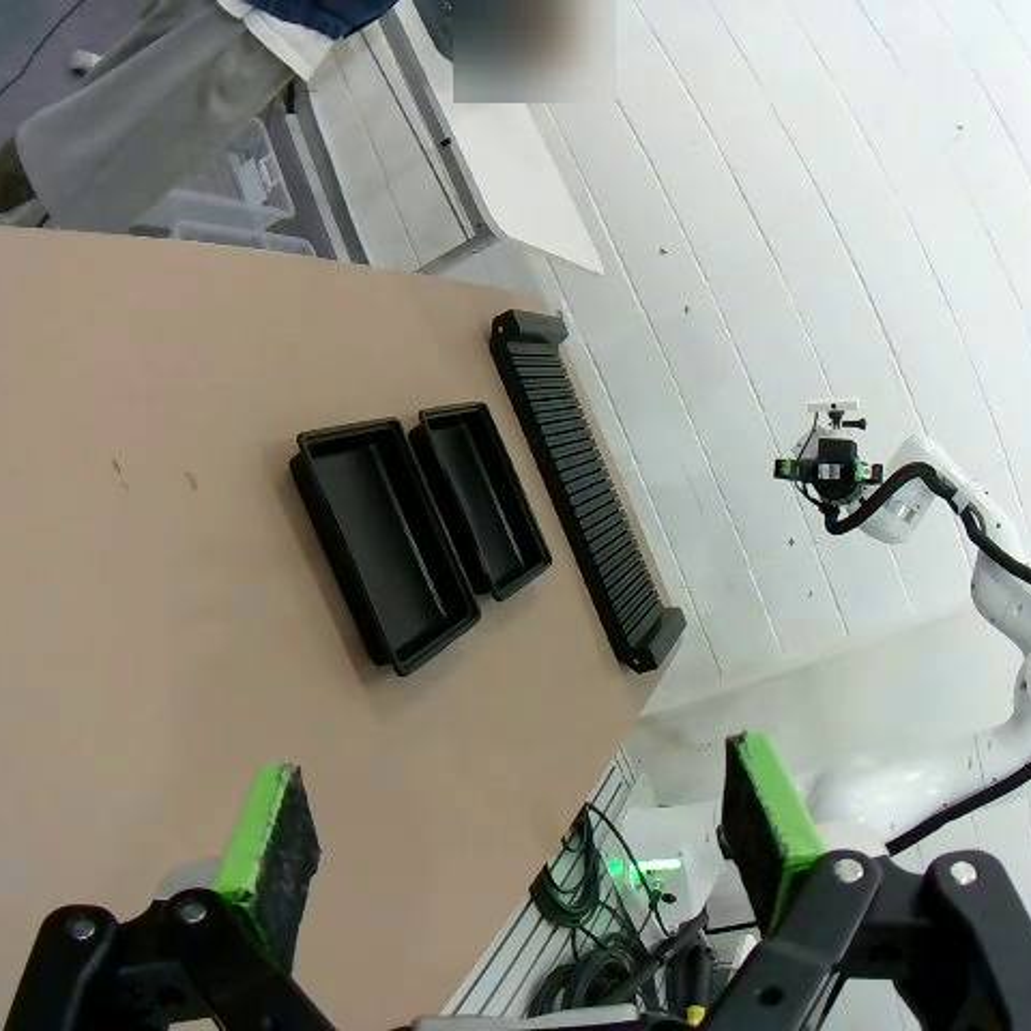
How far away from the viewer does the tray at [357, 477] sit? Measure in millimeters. The tray at [357, 477] sits about 621 mm away.
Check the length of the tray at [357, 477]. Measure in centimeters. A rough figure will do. Roughly 19 cm at its longest.
